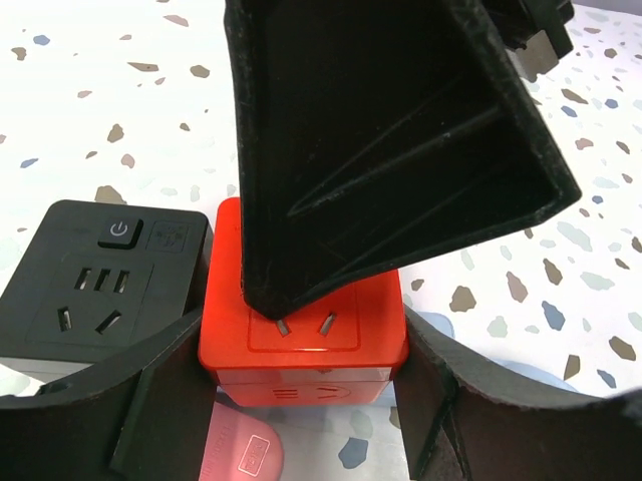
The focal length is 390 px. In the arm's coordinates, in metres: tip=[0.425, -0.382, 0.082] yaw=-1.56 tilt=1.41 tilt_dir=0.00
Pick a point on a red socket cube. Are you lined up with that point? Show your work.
Red socket cube: at (321, 356)
Going straight down, the gripper lands at: (305, 308)
Error right in the image ≈ 0.005 m
Error up in the image ≈ -0.028 m
Image right, in the arm's axes = (cos(yaw), sin(yaw)) = (cos(-1.56), sin(-1.56)) = (0.011, -1.000)
Image up, in the arm's axes = (-sin(yaw), cos(yaw)) = (1.000, 0.011)
Move = error right · image right + error up · image up = 0.005 · (0.011, -1.000) + (-0.028) · (1.000, 0.011) = (-0.028, -0.005) m
Target = tip + move = (0.425, -0.382) + (-0.028, -0.005) = (0.397, -0.387) m
Distance to move = √((-0.028)² + (-0.005)²) = 0.028 m
Lined up (within 0.02 m)? 0.028 ≥ 0.02, so no
